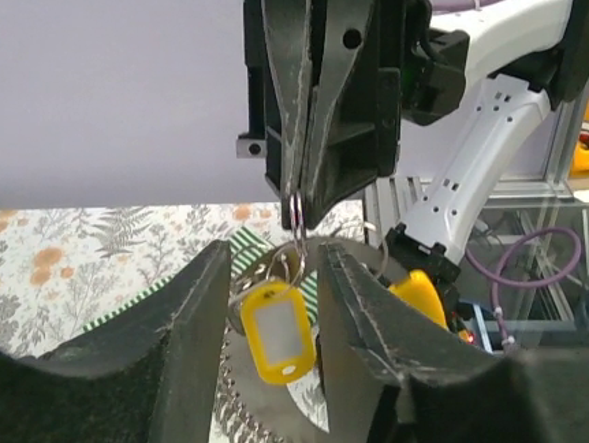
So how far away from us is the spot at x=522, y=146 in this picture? The depth is 83.2 cm.
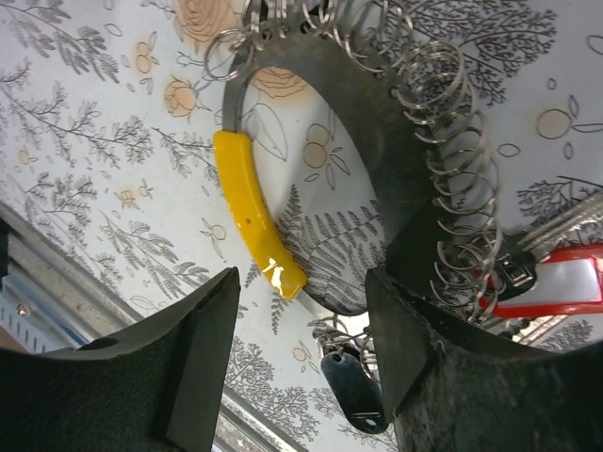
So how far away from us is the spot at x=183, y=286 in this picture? The depth is 20.9 cm.
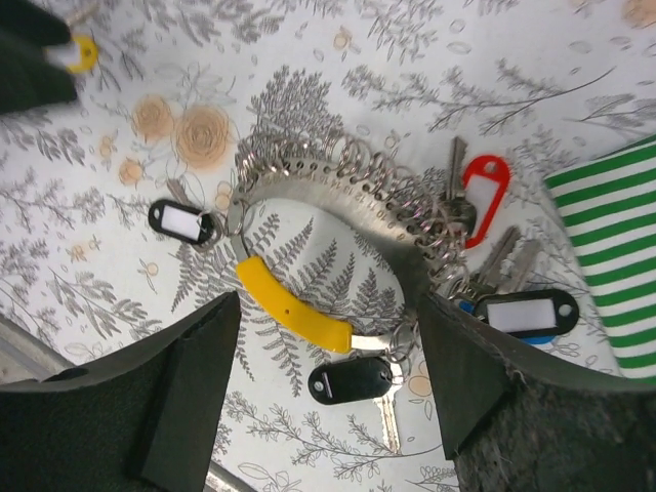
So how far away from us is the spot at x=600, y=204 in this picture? The depth is 17.5 cm.
